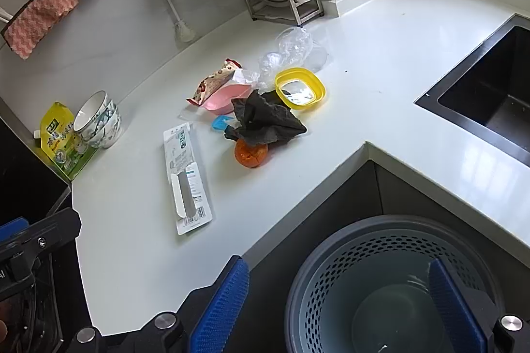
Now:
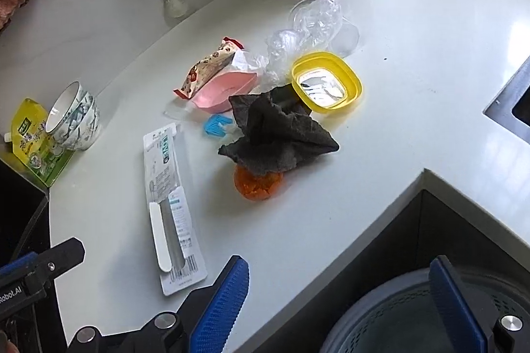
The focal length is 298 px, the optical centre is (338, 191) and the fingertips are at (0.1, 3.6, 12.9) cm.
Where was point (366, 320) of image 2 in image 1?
[330, 262]
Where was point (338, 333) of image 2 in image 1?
[307, 268]
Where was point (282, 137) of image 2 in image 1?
[267, 123]
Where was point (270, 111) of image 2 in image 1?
[258, 103]
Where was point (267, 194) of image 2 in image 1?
[257, 162]
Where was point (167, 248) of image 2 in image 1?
[183, 204]
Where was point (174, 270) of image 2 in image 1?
[187, 218]
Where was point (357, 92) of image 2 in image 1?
[322, 95]
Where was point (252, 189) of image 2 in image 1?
[246, 156]
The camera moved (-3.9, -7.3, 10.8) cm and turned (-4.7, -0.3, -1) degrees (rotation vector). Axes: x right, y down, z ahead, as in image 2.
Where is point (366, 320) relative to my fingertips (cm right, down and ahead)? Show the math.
Match in image 1: (330, 262)
Lens distortion: too large to triangulate
Estimated depth ≈ 29.2 cm
Right of the camera ≈ 2.9 cm
Down from the camera ≈ 13.6 cm
From the fingertips = (right, down, depth) - fingertips = (2.9, 13.6, 29.2) - (0.1, 3.6, 12.9) = (2.8, 10.0, 16.3) cm
Between the fingers? no
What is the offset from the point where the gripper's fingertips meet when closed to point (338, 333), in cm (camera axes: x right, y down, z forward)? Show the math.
Match in image 1: (307, 268)
Lens distortion: too large to triangulate
Estimated depth ≈ 26.6 cm
Right of the camera ≈ 0.0 cm
Down from the camera ≈ 13.9 cm
From the fingertips = (right, down, depth) - fingertips = (0.0, 13.9, 26.6) - (0.1, 3.6, 12.9) = (-0.1, 10.3, 13.7) cm
Between the fingers? no
